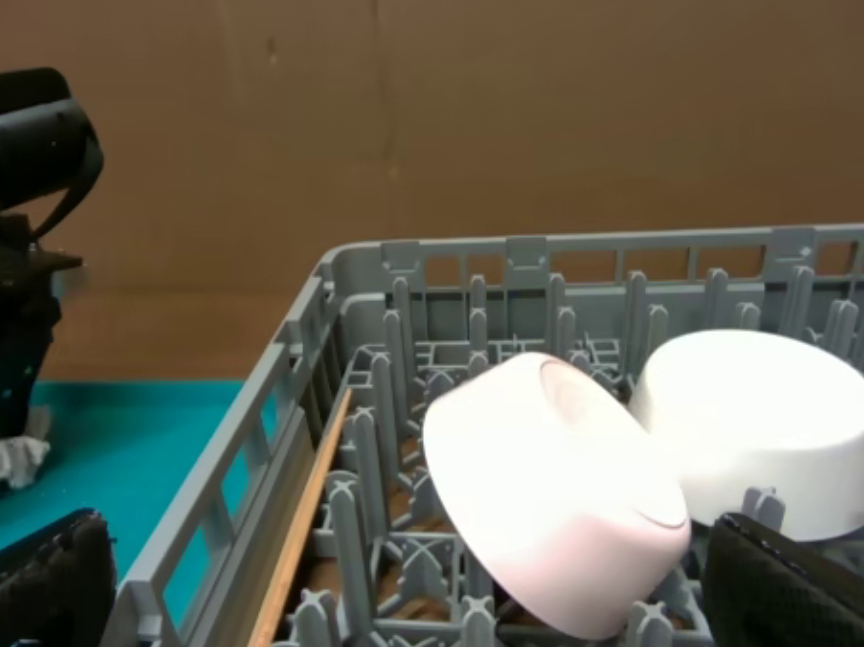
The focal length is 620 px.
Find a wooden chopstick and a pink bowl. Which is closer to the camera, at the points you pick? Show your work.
Wooden chopstick: at (303, 512), depth ≈ 32.4 cm
Pink bowl: at (554, 483), depth ≈ 21.0 cm
Comparison: 21.0 < 32.4
Closer to the camera: pink bowl
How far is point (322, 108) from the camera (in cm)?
57.1
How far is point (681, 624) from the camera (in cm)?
26.5
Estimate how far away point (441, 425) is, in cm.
24.6
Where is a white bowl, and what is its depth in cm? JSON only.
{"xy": [759, 425], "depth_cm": 25.1}
